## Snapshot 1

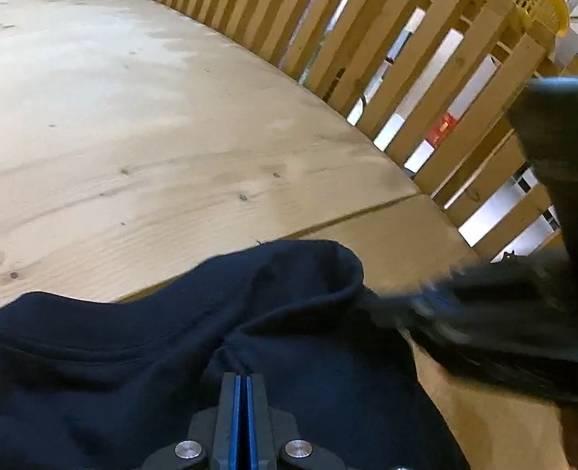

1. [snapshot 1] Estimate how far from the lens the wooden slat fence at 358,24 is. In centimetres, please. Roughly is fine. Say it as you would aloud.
Thirty-six centimetres.
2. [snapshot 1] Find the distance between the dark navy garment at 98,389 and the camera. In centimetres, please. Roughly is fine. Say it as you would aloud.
Ten centimetres.
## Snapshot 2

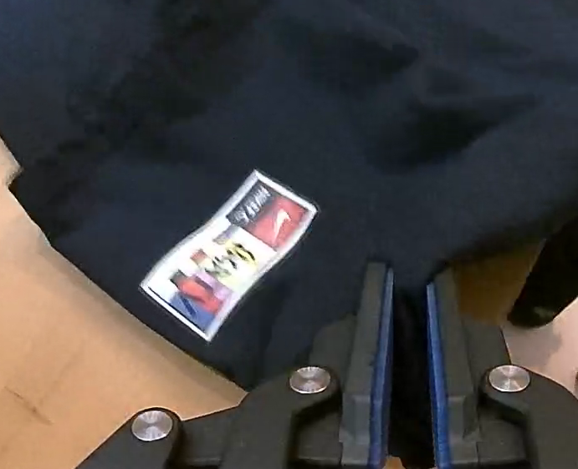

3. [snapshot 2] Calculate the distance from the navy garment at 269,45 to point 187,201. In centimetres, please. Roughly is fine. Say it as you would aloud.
Eight centimetres.
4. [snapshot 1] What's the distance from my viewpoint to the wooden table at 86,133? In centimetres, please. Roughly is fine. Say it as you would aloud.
Twenty-one centimetres.
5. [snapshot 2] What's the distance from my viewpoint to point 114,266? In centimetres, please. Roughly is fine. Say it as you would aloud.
Eighteen centimetres.
